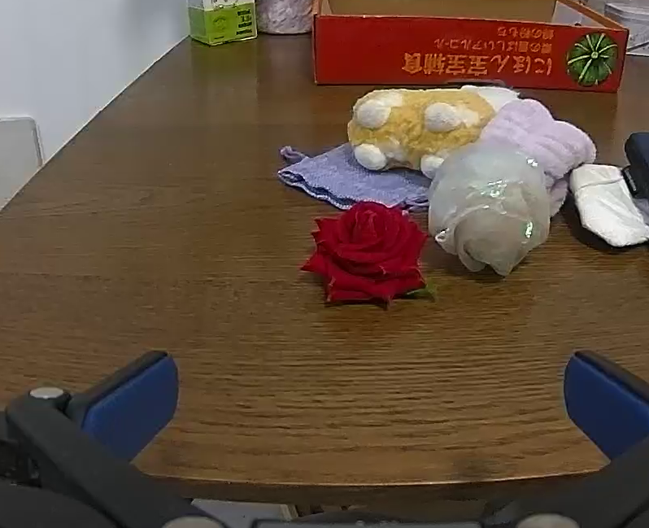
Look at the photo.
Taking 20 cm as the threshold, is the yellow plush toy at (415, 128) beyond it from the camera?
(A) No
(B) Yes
(B)
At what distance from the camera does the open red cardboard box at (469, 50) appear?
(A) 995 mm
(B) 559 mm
(B)
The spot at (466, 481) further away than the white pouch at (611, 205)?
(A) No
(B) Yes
(A)
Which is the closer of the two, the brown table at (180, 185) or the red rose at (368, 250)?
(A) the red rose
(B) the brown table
(A)
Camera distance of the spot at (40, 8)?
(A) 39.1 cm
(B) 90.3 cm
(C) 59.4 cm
(B)
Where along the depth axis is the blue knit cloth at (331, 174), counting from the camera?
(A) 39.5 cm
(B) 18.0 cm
(A)
